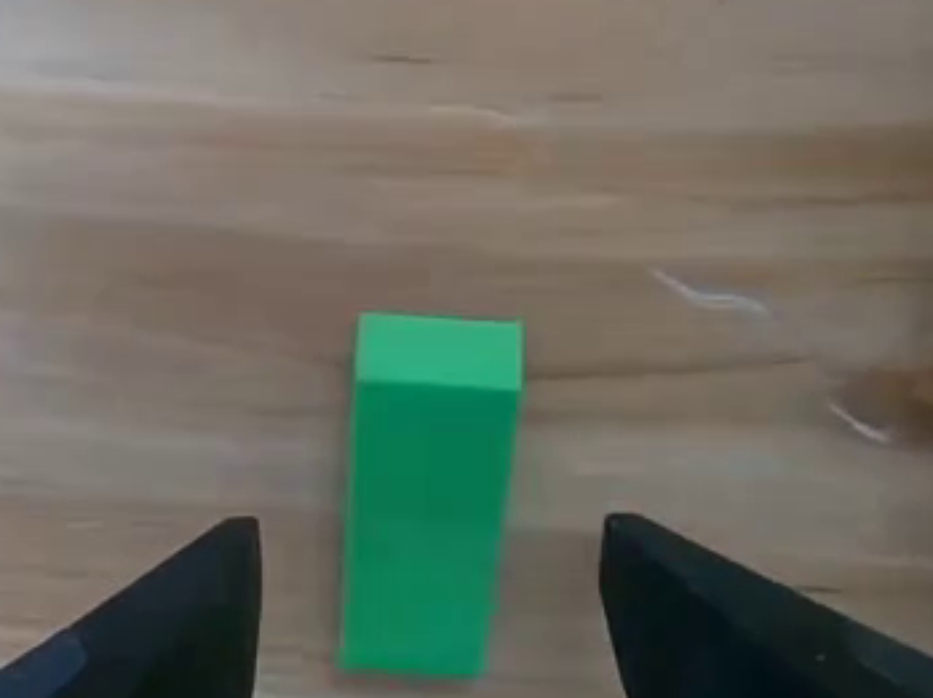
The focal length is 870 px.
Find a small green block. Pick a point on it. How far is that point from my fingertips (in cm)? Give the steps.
Where the fingertips would meet: at (446, 551), depth ≈ 10.9 cm
Small green block: at (437, 362), depth ≈ 10.3 cm
Ahead = object depth - fingertip depth = 10.3 - 10.9 = -0.6 cm
Right of the fingertips ≈ -0.2 cm
Down from the fingertips ≈ -2.3 cm
Straight-line distance = √(ahead² + right² + down²) = √((-0.6)² + (-0.2)² + (-2.3)²) = 2.4 cm
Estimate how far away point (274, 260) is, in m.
0.106
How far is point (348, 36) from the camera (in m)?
0.095
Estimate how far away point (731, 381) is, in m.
0.109
